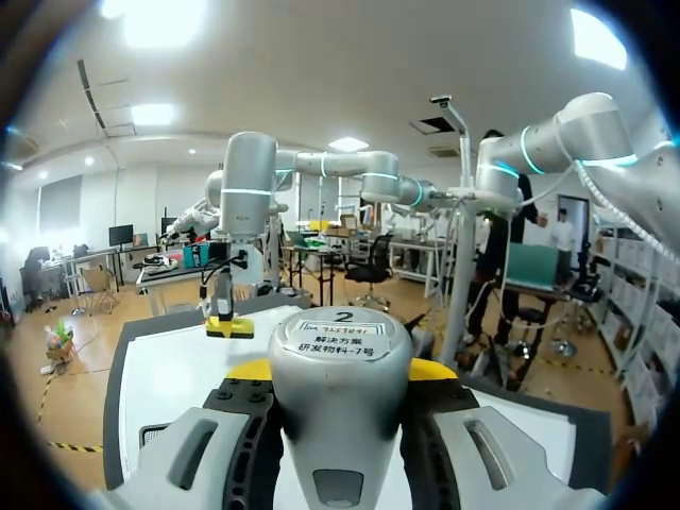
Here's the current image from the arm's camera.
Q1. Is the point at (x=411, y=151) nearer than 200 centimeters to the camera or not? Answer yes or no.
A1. no

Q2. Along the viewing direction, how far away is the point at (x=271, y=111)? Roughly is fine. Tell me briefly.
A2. I'd say 250 centimeters.

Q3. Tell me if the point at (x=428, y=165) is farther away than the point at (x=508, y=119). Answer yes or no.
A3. yes

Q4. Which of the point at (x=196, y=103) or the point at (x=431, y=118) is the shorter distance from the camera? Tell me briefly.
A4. The point at (x=196, y=103).

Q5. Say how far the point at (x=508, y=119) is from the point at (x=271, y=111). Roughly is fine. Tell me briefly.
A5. Somewhere around 328 centimeters.

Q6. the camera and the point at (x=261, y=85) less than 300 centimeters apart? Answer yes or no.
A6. yes

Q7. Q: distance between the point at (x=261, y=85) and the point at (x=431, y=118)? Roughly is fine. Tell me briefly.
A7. ~231 centimeters

